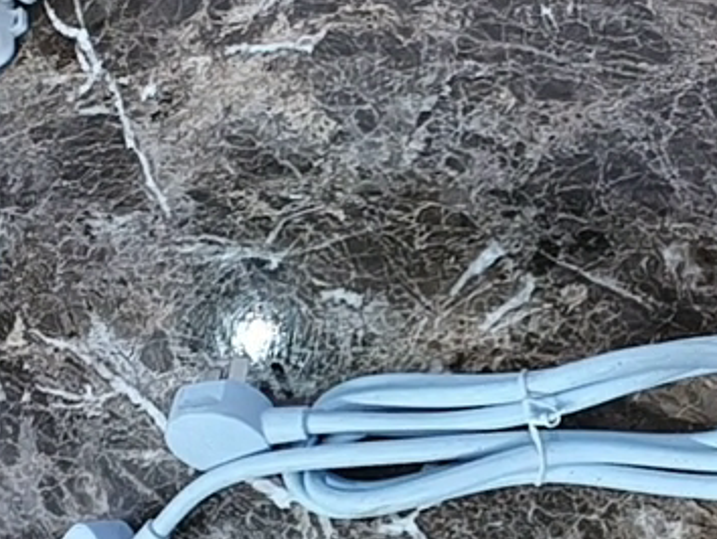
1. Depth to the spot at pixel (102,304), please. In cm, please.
Approximately 28.2cm.
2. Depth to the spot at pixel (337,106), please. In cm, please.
Approximately 26.2cm.
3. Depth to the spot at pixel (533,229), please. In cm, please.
Approximately 22.7cm.
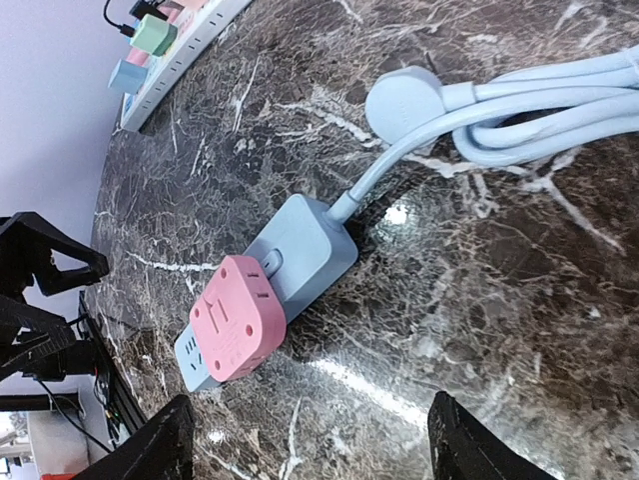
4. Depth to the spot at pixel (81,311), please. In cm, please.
Approximately 63.0cm.
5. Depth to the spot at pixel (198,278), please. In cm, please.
Approximately 28.6cm.
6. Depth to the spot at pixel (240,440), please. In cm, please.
Approximately 23.0cm.
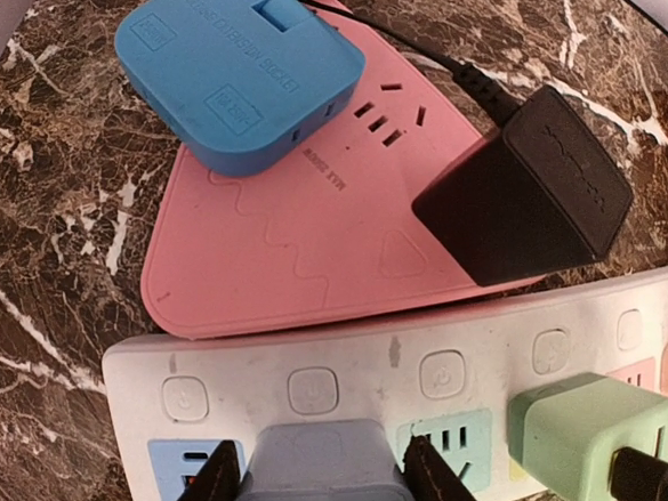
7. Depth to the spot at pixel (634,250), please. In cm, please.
Approximately 15.7cm.
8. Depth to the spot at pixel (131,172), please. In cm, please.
Approximately 14.6cm.
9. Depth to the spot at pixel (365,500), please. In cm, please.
Approximately 6.7cm.
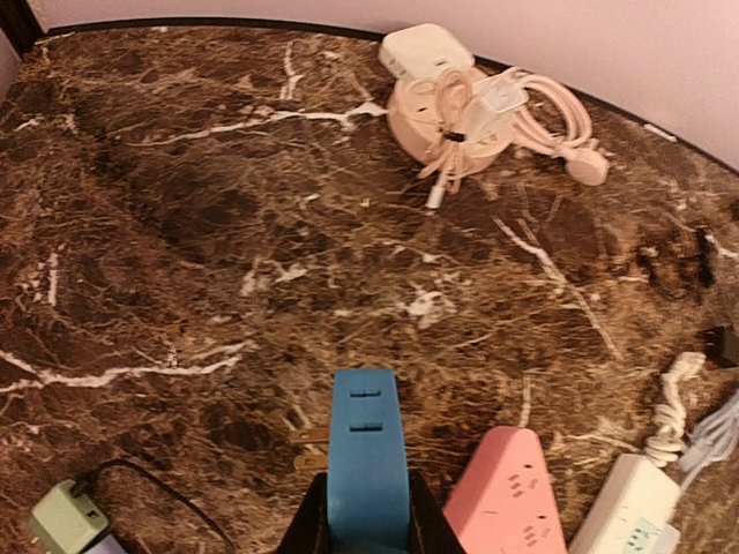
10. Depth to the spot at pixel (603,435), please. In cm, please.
Approximately 26.8cm.
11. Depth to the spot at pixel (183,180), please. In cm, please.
Approximately 25.8cm.
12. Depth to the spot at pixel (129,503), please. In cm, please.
Approximately 19.9cm.
